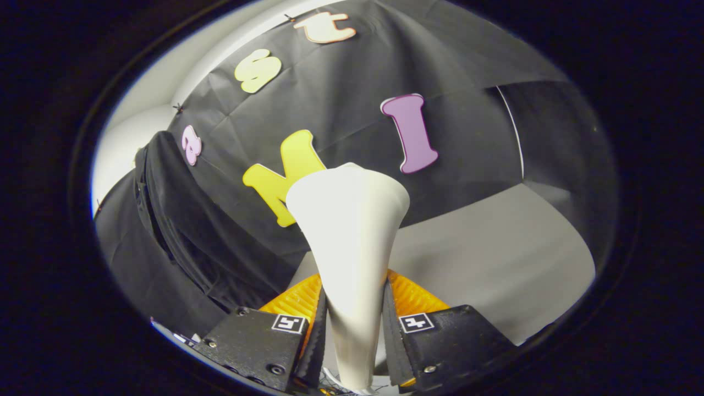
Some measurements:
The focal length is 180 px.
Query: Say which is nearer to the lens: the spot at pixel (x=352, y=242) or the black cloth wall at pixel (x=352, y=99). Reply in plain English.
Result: In the comparison between the spot at pixel (x=352, y=242) and the black cloth wall at pixel (x=352, y=99), the closer to the camera is the spot at pixel (x=352, y=242).
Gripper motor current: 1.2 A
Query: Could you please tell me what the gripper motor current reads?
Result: The gripper motor current reads 1.2 A.
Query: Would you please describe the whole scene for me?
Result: A gripper with black and orange fingers is holding a smooth white object that flares out towards the top. Behind it hangs dark fabric decorated with large colourful letters, and a plain grey surface is visible to the right. The view is round and distorted, with black around the edges.
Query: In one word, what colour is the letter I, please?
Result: Purple
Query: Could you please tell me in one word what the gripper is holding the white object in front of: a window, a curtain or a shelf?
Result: Curtain
